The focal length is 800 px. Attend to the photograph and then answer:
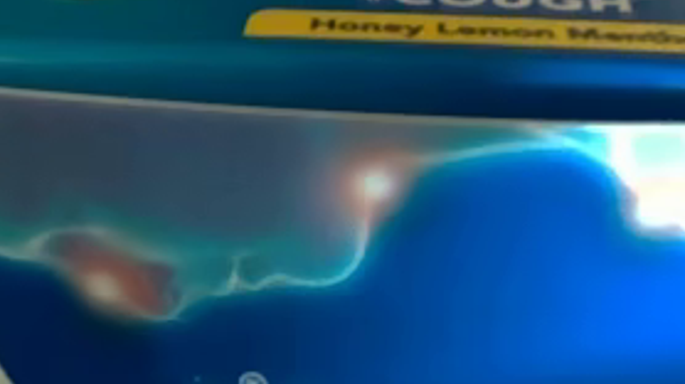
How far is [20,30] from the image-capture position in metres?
0.044

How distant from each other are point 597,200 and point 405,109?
0.040 feet

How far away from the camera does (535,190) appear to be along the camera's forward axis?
44mm

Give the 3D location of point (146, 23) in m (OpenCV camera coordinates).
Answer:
(-0.011, -0.010, 0.046)

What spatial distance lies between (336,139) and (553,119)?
1.2cm

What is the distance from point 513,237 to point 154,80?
0.070 ft

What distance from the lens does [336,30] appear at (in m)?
0.046

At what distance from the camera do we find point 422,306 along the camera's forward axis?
0.047 meters

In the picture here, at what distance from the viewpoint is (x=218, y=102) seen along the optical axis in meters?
0.042

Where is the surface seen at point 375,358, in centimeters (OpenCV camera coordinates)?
(0.2, 1.0, 4.9)

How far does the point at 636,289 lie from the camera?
4.7 centimetres

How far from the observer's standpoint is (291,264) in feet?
0.151

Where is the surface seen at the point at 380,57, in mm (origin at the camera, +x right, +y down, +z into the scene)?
(2, -7, 43)

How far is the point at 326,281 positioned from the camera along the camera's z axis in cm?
4.7

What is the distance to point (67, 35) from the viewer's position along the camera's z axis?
4.4 centimetres
